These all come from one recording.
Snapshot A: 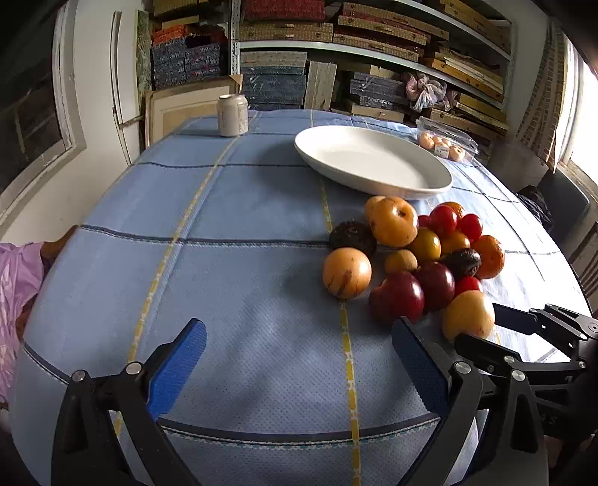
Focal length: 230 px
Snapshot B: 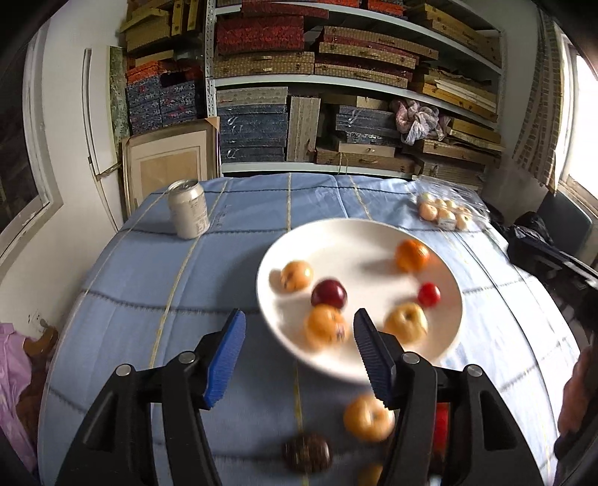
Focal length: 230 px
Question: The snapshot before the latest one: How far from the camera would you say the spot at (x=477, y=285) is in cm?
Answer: 15.9 centimeters, roughly.

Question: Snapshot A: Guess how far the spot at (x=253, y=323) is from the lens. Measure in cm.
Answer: The spot at (x=253, y=323) sits about 15.8 centimeters away.

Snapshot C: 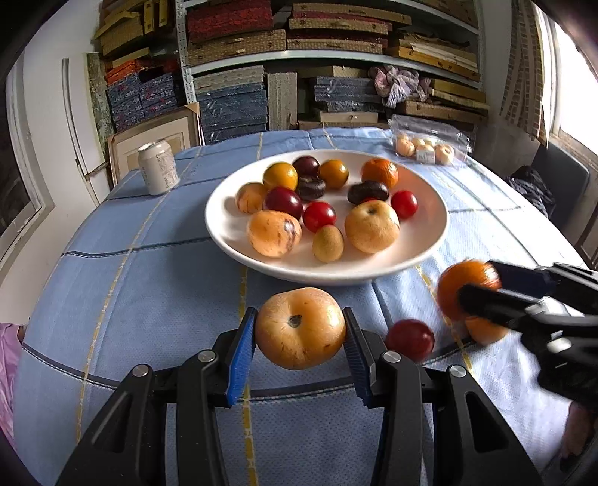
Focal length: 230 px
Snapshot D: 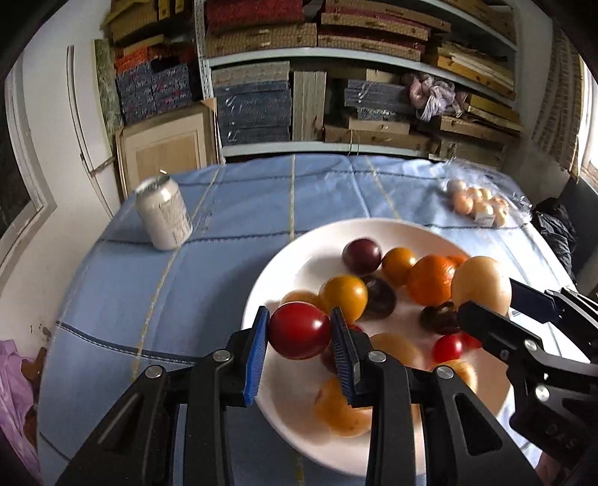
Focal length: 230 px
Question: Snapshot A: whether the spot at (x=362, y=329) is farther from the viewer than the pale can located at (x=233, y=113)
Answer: No

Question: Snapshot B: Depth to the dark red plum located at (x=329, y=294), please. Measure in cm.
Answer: Roughly 23.3 centimeters.

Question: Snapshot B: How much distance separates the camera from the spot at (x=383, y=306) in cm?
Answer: Roughly 26.5 centimeters.

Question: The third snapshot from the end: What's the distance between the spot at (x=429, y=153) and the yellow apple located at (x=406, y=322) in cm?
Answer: It's about 133.4 centimeters.

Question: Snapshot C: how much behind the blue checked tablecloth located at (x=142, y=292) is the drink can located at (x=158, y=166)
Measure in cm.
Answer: Depth difference is 11.7 centimeters.

